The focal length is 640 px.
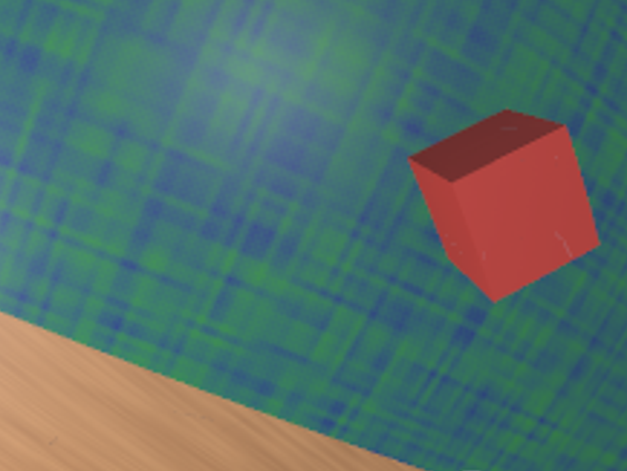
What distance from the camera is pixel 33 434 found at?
222 mm

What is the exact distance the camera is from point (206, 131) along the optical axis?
20.1 cm

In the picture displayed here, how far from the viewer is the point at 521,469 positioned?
265 millimetres

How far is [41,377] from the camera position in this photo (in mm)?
215

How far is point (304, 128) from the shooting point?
20.6 cm

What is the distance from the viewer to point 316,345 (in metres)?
0.230

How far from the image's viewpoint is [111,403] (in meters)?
0.223

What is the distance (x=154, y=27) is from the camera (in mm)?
189

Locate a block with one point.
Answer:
(507, 200)
